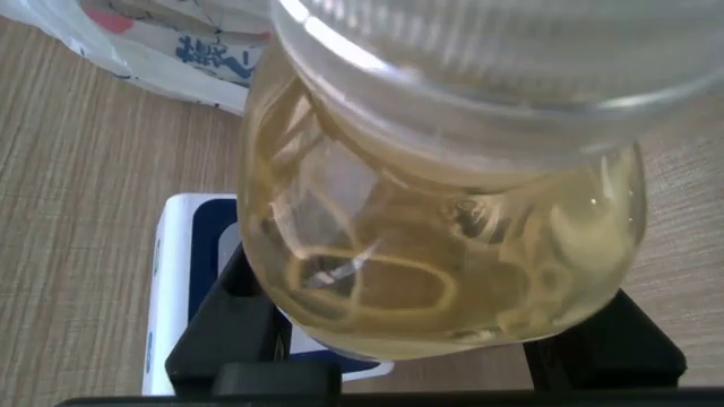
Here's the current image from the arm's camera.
1. What's the distance from my viewpoint to the spot at pixel (x=96, y=60)? A rough figure will do.
222mm
2. what is distance of the spot at pixel (x=120, y=148) to the camera
A rough figure will do.
214mm
3. Which is nearer in depth, the spot at pixel (x=83, y=252) or the spot at pixel (x=221, y=153)?
the spot at pixel (x=83, y=252)
4. Does the spot at pixel (x=69, y=41) appear deeper in the image than the spot at pixel (x=132, y=377)? (Y/N)
Y
5. Where along the depth axis is the spot at pixel (x=231, y=120), counting from the camera? A rough figure will do.
254mm
